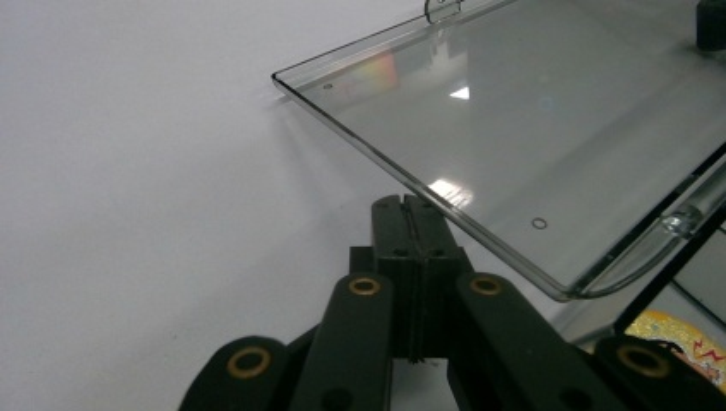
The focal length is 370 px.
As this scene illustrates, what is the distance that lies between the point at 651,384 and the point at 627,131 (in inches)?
5.31

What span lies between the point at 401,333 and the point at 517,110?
11.6 centimetres

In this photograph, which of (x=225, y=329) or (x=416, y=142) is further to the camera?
(x=416, y=142)

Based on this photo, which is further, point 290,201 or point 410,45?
point 410,45

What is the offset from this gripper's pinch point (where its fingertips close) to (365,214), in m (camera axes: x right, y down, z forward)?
(-0.009, -0.004, 0.010)

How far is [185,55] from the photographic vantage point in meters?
0.161

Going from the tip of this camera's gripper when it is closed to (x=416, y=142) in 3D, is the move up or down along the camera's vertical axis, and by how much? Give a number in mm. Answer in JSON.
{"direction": "up", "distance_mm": 32}

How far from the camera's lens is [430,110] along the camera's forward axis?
6.00 inches

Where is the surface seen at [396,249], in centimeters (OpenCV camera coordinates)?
(0.7, 1.0, 8.3)

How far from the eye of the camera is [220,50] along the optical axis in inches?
6.45

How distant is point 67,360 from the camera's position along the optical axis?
0.096 metres

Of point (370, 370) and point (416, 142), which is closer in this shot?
point (370, 370)

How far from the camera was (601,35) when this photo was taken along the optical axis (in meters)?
0.189

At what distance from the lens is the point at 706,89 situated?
17.0 centimetres

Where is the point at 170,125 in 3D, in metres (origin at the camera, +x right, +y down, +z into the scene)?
(-0.073, -0.030, 0.140)

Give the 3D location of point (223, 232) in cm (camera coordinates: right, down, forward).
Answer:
(-4.4, 0.8, 11.8)

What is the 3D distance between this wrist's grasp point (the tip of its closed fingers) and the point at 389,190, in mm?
17

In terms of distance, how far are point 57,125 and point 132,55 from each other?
44 mm

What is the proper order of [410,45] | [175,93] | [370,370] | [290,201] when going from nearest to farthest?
[370,370]
[290,201]
[175,93]
[410,45]

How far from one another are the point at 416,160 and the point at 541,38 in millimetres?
107

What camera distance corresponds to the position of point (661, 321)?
10.8 cm

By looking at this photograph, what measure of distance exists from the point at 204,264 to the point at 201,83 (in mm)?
82

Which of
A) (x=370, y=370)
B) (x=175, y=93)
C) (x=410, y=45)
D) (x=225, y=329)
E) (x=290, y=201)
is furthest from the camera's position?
(x=410, y=45)

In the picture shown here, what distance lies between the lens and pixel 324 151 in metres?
0.137

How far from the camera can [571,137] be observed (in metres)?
0.149

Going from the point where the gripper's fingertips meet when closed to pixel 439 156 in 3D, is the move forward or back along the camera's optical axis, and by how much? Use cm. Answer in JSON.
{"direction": "forward", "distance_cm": 2.6}

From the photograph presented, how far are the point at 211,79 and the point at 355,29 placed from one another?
0.072 metres
